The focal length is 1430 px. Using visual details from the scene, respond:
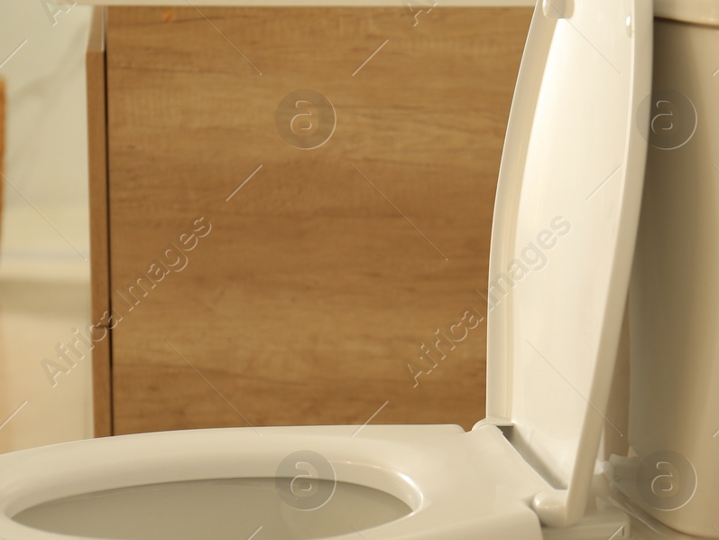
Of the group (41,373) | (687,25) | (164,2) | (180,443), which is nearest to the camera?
(687,25)

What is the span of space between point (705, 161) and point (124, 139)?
86cm

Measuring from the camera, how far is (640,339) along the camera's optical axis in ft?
3.41

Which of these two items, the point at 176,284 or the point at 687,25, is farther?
the point at 176,284

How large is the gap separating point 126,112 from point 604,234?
2.62ft

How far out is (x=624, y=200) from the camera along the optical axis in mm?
909

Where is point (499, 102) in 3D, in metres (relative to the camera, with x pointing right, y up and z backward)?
(0.16, 0.19, -1.65)

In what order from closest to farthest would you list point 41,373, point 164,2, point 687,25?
point 687,25 < point 164,2 < point 41,373

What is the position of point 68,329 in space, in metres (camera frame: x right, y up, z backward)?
(-0.56, -0.11, -2.82)

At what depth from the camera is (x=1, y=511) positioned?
1034mm

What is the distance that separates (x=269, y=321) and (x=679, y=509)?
0.80 metres

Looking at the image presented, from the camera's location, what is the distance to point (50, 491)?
1.09 meters

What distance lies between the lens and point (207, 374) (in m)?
1.69

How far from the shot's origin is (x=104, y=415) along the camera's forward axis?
5.62 ft

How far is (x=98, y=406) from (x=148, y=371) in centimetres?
8

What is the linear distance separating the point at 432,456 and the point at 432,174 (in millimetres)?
629

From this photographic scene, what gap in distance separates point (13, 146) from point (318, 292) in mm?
2134

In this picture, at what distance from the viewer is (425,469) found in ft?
3.50

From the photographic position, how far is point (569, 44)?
108cm

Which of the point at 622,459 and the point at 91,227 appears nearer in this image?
the point at 622,459

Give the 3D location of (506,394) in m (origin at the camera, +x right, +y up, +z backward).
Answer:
(0.12, -0.11, -1.21)

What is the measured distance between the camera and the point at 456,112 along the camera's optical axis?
5.42 ft

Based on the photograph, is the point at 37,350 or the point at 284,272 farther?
the point at 37,350
